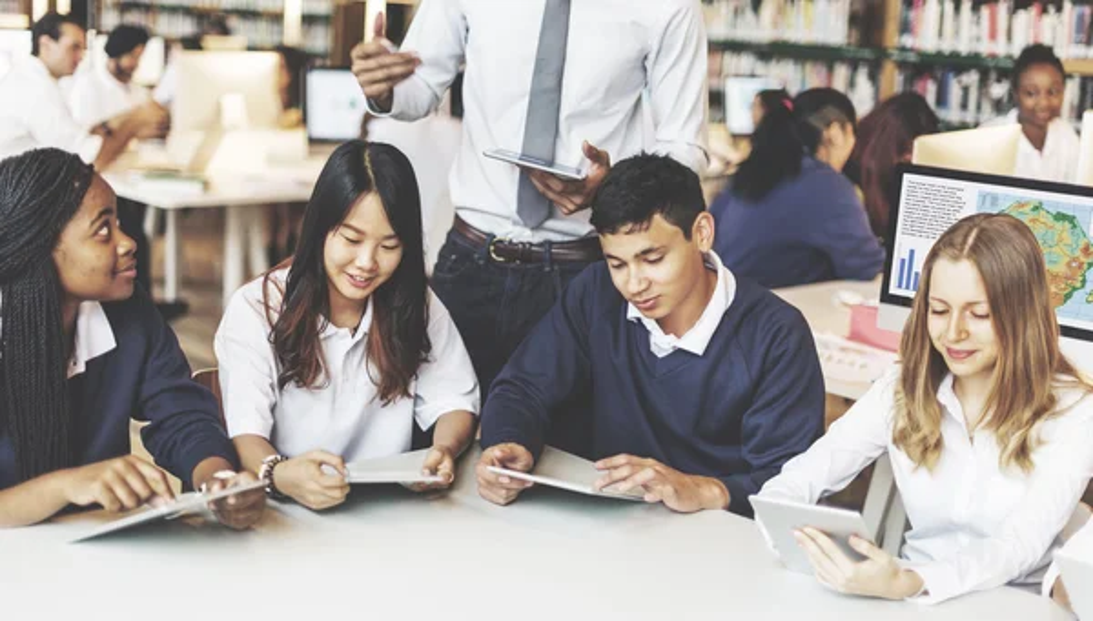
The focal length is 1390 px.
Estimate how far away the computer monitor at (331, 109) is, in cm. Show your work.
Edge pixels: (335, 68), (335, 142)
True size: about 31.6 cm
Size in pixels = 142 - 68 = 74 px
Depth = focal length * true size / size in pixels = 1390 * 31.6 / 74 = 593.6 cm
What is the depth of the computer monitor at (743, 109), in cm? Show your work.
Edge pixels: (748, 75), (748, 134)
True size: about 29.5 cm
Size in pixels = 134 - 75 = 59 px
Depth = focal length * true size / size in pixels = 1390 * 29.5 / 59 = 695.0 cm
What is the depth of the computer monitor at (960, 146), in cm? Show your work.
Edge pixels: (914, 141), (1017, 150)
True size: about 24.4 cm
Size in pixels = sqrt((1017 - 914)^2 + (150 - 141)^2) = 103 px
Depth = focal length * true size / size in pixels = 1390 * 24.4 / 103 = 329.3 cm
